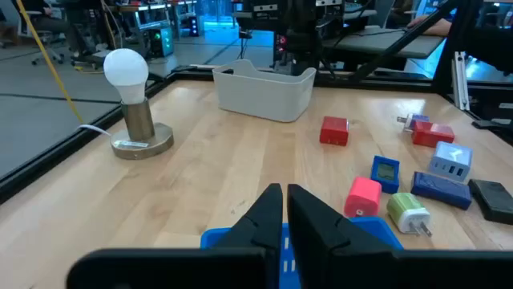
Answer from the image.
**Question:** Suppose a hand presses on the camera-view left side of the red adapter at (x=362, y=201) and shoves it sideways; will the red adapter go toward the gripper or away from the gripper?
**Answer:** away from the gripper

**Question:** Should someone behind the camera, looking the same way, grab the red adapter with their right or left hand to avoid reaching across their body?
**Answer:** right

